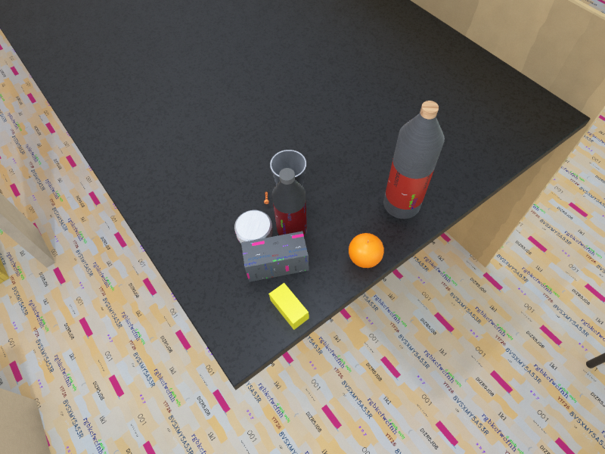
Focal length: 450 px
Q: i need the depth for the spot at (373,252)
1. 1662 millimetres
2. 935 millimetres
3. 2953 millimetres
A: 2.
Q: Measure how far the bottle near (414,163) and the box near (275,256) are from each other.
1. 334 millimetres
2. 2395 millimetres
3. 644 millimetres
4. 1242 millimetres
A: 1.
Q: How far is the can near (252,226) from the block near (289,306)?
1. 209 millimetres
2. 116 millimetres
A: 1.
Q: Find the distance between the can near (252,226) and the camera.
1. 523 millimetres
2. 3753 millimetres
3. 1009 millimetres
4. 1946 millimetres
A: 3.
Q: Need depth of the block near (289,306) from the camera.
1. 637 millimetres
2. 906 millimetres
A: 2.
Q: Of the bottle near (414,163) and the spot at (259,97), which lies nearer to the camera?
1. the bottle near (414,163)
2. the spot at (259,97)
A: 1.
